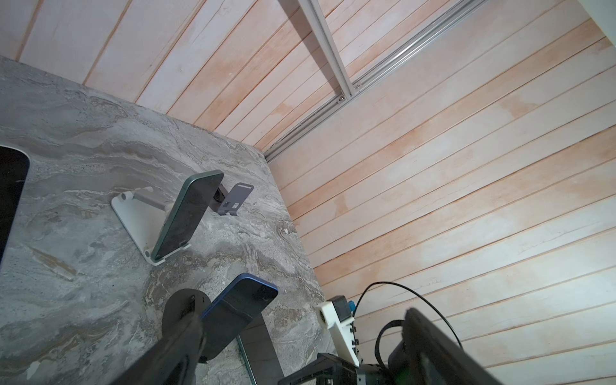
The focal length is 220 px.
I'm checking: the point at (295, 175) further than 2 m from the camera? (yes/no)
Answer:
No
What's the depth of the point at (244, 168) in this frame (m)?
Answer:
0.671 m
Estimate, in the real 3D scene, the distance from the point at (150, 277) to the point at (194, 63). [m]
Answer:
0.378 m
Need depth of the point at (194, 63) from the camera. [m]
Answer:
0.430 m
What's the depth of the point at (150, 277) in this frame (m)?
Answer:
0.319 m
